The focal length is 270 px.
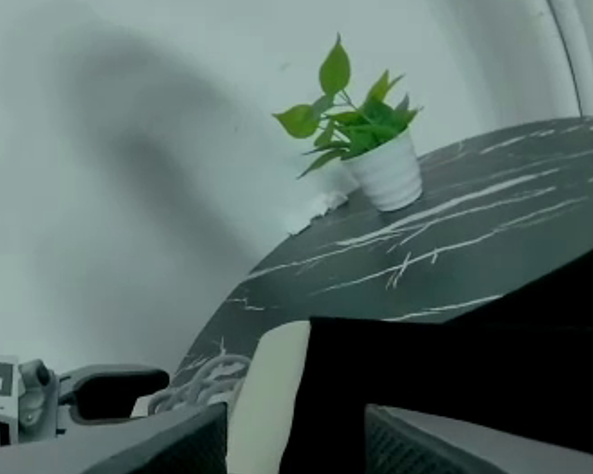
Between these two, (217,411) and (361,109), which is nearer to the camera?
(217,411)

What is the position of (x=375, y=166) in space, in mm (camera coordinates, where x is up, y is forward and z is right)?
(95, 356, 104)

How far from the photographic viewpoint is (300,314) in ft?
1.006

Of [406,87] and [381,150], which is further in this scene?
[406,87]

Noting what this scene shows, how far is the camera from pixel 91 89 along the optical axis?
0.383 metres

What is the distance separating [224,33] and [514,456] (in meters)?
0.633

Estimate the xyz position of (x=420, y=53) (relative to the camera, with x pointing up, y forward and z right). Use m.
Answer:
(0.478, 0.615, 0.313)

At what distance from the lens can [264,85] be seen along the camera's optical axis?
499mm

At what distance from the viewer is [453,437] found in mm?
64

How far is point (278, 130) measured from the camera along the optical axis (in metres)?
0.522

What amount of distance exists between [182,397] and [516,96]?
42.38 inches

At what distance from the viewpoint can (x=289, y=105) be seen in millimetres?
522

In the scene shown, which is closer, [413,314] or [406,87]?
[413,314]

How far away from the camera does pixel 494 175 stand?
32.1 cm

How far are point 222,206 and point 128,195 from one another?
167mm

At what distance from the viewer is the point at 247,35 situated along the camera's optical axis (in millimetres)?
472

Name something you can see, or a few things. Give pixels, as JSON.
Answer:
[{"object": "dryer", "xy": [265, 401]}]

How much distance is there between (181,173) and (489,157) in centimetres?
50.4
